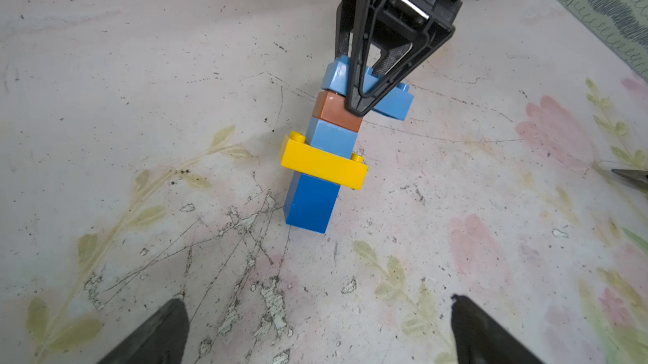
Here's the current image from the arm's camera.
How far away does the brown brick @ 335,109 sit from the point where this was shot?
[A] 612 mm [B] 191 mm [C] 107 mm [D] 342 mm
B
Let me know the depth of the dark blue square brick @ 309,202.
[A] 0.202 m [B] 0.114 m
A
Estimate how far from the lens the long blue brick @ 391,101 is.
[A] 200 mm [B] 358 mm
A
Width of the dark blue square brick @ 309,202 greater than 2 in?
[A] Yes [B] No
B
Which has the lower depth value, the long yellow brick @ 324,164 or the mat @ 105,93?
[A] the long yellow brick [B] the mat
A
